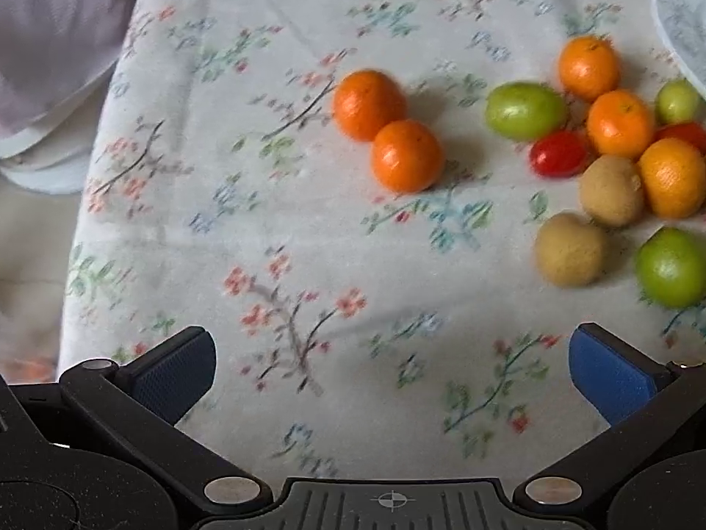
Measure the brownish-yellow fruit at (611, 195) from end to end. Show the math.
Physical span: about 2.9 cm
Edges: (606, 155), (615, 227)
Apparent span = sqrt((615 - 606)^2 + (227 - 155)^2) = 73 px
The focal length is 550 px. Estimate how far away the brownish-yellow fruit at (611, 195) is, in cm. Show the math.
Depth = focal length * physical span / apparent span = 550 * 2.9 / 73 = 21.8 cm
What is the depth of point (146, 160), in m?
0.239
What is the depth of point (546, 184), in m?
0.231
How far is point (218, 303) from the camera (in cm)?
20.0
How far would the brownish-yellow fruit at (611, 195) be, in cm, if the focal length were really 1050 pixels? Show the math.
Depth = focal length * physical span / apparent span = 1050 * 2.9 / 73 = 41.7 cm
